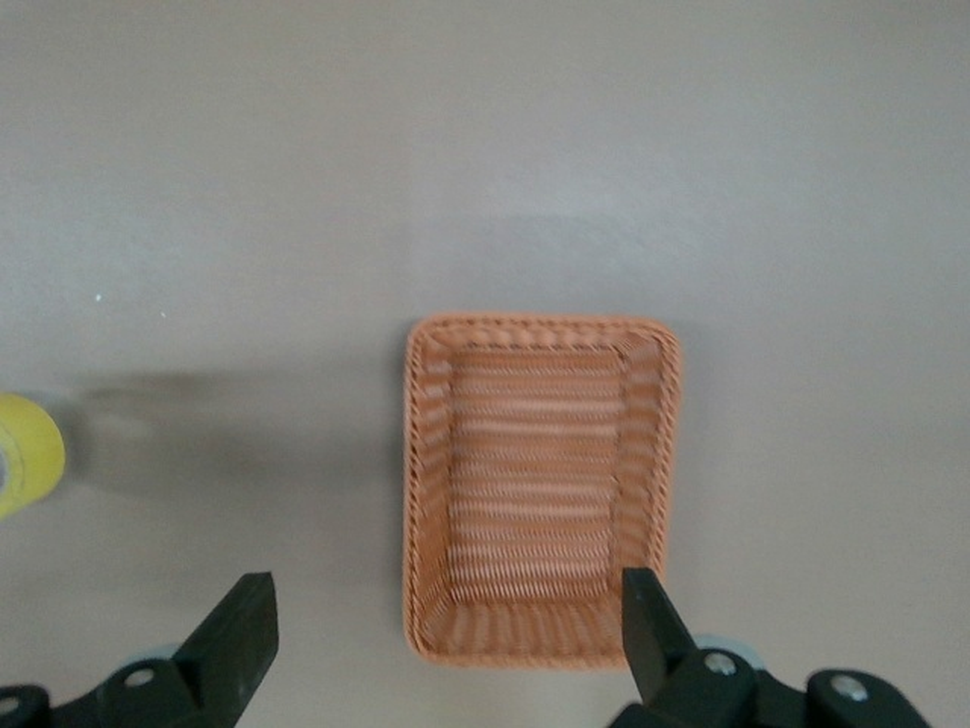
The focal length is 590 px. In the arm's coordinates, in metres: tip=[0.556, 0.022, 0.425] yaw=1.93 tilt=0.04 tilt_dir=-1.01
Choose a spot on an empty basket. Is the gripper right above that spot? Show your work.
Empty basket: at (440, 486)
Where the gripper would land: (488, 374)
Error right in the image ≈ -0.049 m
Error up in the image ≈ -0.111 m
Image right, in the arm's axes = (cos(yaw), sin(yaw)) = (cos(1.93), sin(1.93)) = (-0.352, 0.936)
Image up, in the arm's axes = (-sin(yaw), cos(yaw)) = (-0.936, -0.352)
Move = error right * image right + error up * image up = -0.049 * (-0.352, 0.936) + (-0.111) * (-0.936, -0.352) = (0.121, -0.007) m
Target = tip + move = (0.556, 0.022) + (0.121, -0.007) = (0.677, 0.015) m
Length of the move = sqrt(0.121^2 + (-0.007)^2) = 0.121 m
Lined up (within 0.02 m)? 0.121 >= 0.02, so no
